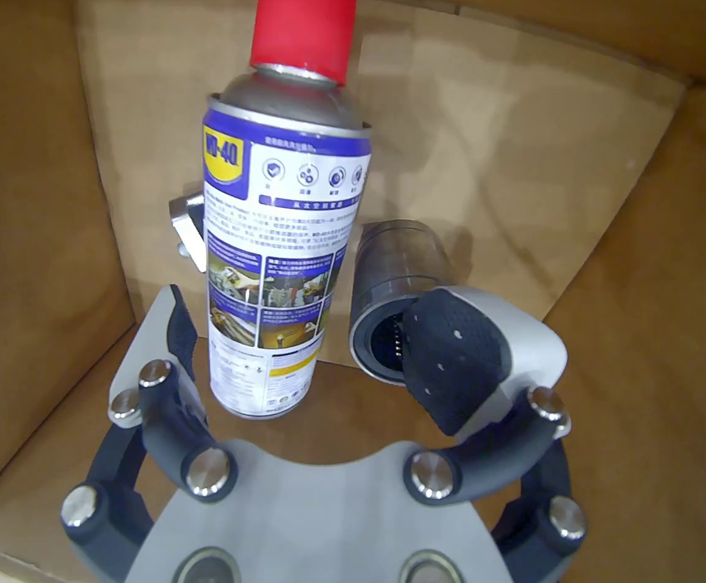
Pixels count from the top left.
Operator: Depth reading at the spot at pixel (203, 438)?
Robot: 6.5 cm
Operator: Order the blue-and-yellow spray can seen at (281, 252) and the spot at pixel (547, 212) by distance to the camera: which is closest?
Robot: the blue-and-yellow spray can seen at (281, 252)
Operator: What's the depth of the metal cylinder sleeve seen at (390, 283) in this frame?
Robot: 11.8 cm
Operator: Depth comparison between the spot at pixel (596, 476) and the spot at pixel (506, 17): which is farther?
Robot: the spot at pixel (596, 476)
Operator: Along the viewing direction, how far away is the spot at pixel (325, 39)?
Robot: 8.2 cm
